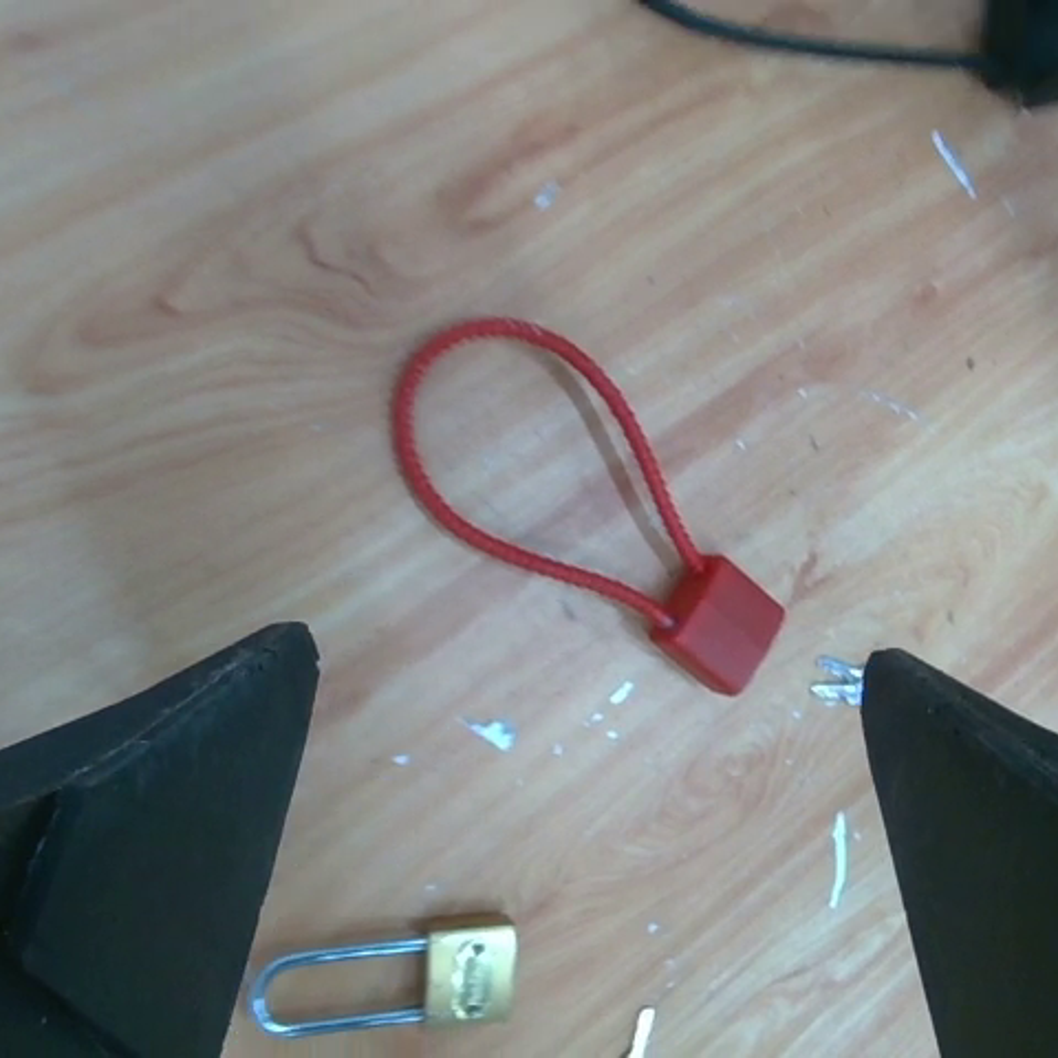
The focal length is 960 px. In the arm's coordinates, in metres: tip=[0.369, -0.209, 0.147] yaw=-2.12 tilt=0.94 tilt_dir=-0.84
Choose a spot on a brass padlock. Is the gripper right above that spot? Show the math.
Brass padlock: at (466, 948)
Where the gripper would land: (422, 604)
Gap right in the picture: about 0.013 m
Gap up in the picture: about -0.098 m
Picture right, in the arm's axes = (cos(yaw), sin(yaw)) = (cos(-2.12), sin(-2.12)) = (-0.522, -0.853)
Picture up, in the arm's axes = (-sin(yaw), cos(yaw)) = (0.853, -0.522)
Move = gap right * picture right + gap up * picture up = 0.013 * (-0.522, -0.853) + (-0.098) * (0.853, -0.522) = (-0.090, 0.040) m
New position = tip + move = (0.369, -0.209) + (-0.090, 0.040) = (0.279, -0.169) m
Distance to move = sqrt((-0.090)^2 + 0.040^2) = 0.098 m
Lined up (within 0.02 m)? 0.098 >= 0.02, so no
